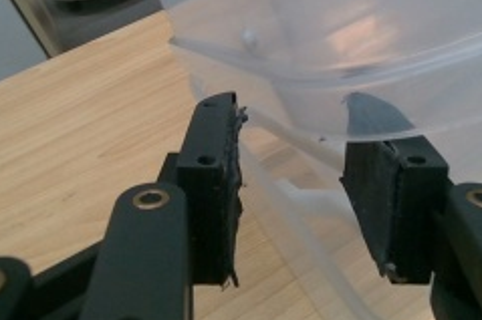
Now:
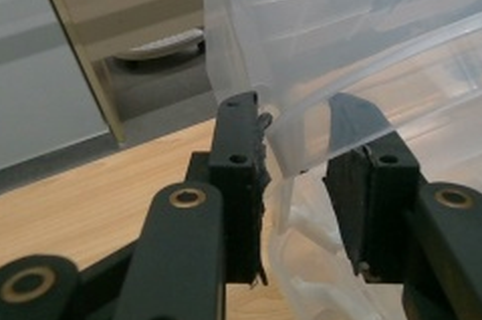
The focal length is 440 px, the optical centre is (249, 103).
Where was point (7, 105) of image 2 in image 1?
out of view
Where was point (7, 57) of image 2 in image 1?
out of view
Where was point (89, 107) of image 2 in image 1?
[32, 49]
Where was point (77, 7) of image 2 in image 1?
out of view
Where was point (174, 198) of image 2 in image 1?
on the gripper
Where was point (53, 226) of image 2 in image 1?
out of view
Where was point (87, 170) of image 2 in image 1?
[21, 77]
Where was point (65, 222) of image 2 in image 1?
[2, 125]
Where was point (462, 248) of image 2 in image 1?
on the gripper
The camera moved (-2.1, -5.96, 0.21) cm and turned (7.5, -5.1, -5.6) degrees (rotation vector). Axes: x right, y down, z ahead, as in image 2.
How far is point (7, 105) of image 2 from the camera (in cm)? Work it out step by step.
In image 1: out of view, so can't triangulate
Depth by eye ≈ 133.4 cm
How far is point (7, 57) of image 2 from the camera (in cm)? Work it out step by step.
In image 1: out of view, so can't triangulate
Depth by eye ≈ 127.1 cm
